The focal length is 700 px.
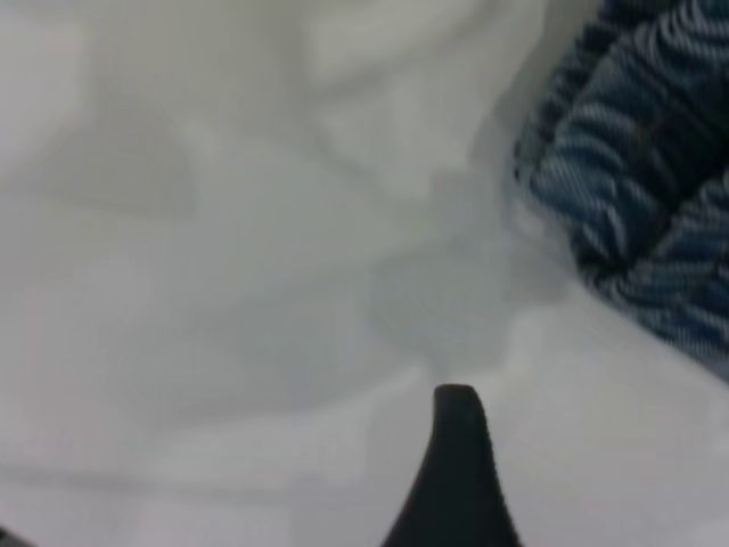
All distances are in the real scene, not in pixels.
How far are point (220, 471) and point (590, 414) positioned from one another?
0.109 metres

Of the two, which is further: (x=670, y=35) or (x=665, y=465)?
(x=665, y=465)

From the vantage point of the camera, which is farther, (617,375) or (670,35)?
(617,375)

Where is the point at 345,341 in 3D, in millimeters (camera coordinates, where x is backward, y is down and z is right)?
(-182, 16, -7)

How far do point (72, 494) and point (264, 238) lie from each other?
0.259 feet

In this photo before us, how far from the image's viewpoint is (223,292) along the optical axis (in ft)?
0.555

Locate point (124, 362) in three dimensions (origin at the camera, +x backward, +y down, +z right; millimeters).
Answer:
(-167, 19, -59)

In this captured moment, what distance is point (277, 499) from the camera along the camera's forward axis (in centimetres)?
19.0

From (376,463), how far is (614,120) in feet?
0.357

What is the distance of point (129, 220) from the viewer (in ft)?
0.519

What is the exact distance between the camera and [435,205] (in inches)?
6.99

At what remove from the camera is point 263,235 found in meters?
0.168

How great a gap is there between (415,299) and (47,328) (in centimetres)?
8.9

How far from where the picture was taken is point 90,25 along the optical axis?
145 millimetres

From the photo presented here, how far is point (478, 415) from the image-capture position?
0.113 metres

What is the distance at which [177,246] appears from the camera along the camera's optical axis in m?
0.163

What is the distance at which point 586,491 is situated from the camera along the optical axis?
0.717 feet

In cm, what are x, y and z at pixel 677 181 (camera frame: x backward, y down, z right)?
(-15.7, -2.2, 6.8)

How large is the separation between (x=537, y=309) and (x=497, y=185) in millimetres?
38

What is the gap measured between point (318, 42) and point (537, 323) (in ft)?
0.313
